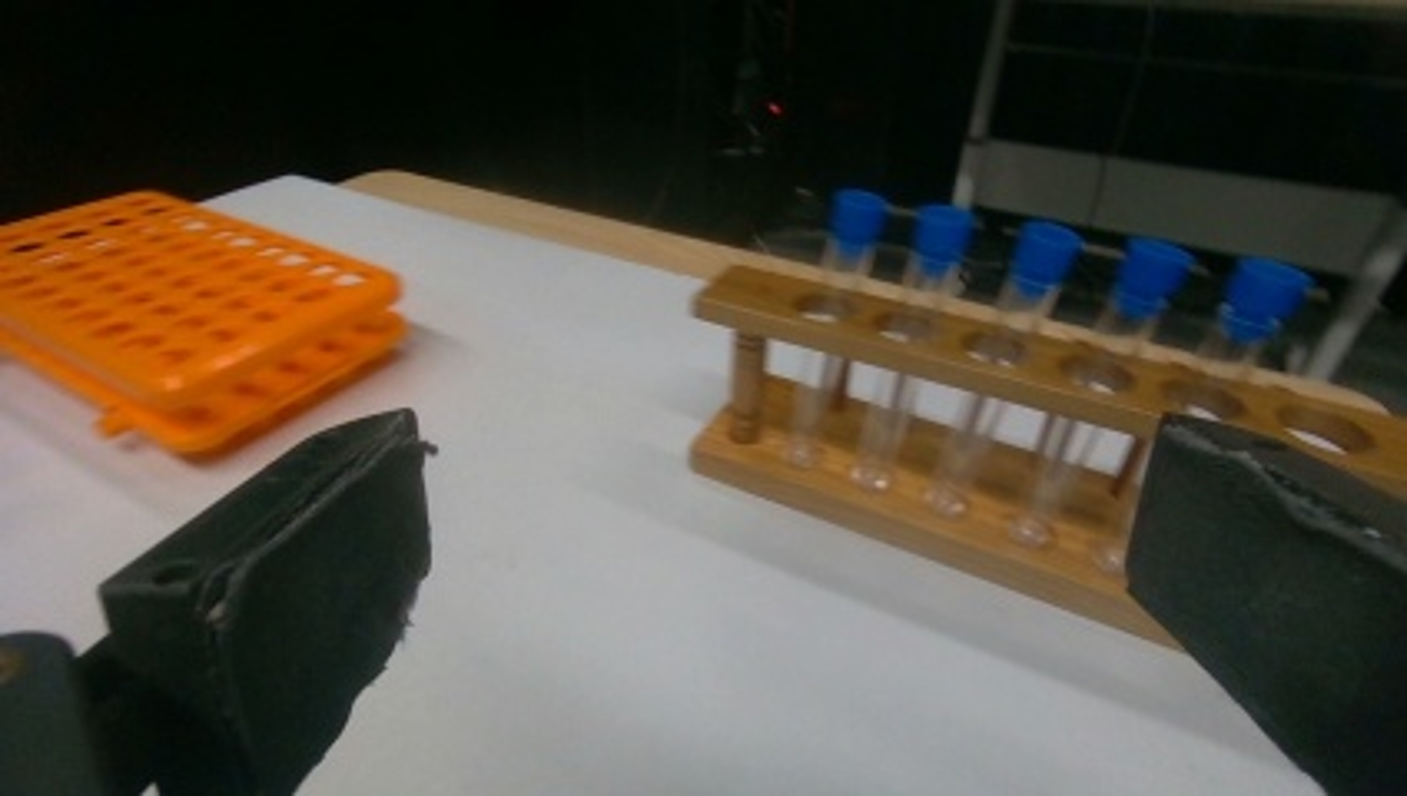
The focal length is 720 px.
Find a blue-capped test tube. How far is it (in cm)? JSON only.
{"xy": [1046, 240], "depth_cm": 21.1}
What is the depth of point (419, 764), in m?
0.208
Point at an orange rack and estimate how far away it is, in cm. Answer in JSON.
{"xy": [204, 323], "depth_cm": 32.6}
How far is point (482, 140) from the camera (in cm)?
162.8
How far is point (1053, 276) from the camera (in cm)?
21.5
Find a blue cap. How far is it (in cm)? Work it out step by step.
Location: (1156, 266)
Opposite edges: (1138, 317), (1162, 244)
Size in pixels = √((1162 − 1138)² + (317 − 244)²) = 77 px
True size ≈ 2.1 cm
Distance from the camera = focal length × true size / size in pixels = 720 × 2.1 / 77 = 19.6 cm
